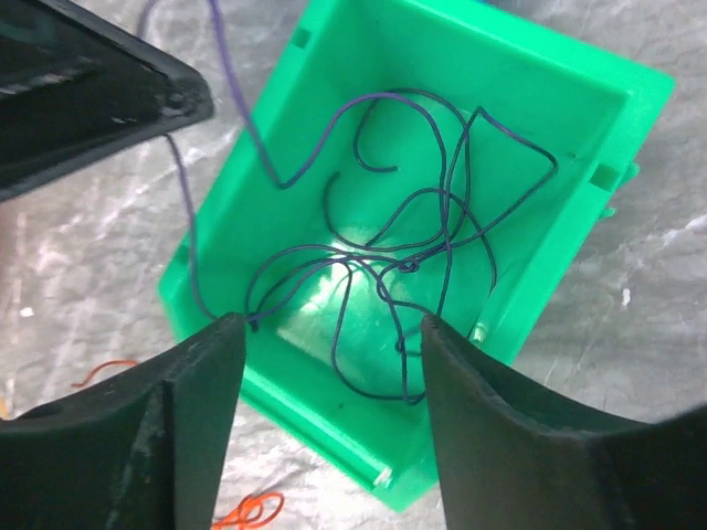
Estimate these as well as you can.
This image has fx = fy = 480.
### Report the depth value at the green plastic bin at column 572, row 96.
158 millimeters, roughly.

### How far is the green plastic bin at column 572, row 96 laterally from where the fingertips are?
About 80 millimeters to the right, I think.

